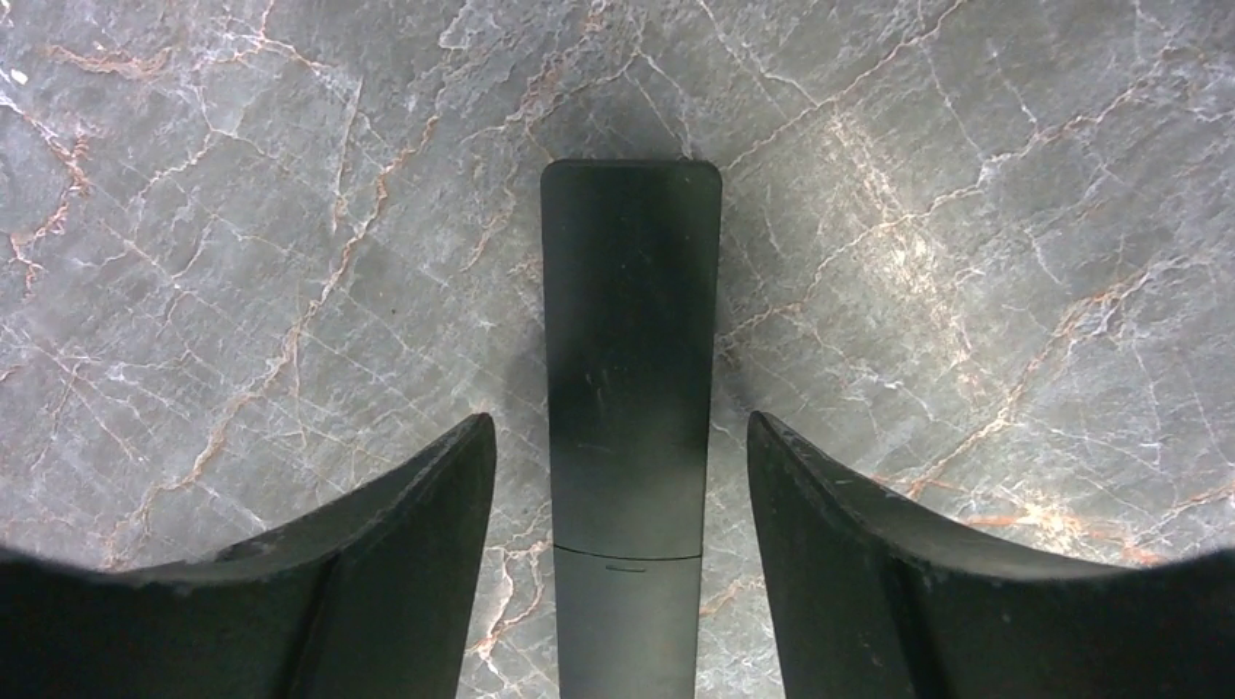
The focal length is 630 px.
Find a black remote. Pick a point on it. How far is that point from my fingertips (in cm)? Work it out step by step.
Where the fingertips would meet: pixel (619, 430), depth ≈ 14.9 cm
Black remote: pixel (629, 364), depth ≈ 14.0 cm
Ahead = object depth − fingertip depth = 14.0 − 14.9 = -0.9 cm
Right of the fingertips ≈ 0.2 cm
Down from the fingertips ≈ -1.6 cm
Distance = √(ahead² + right² + down²) = √((-0.9)² + 0.2² + (-1.6)²) = 1.8 cm
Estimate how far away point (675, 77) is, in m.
0.133
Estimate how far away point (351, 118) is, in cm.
14.3
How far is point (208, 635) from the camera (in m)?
0.049
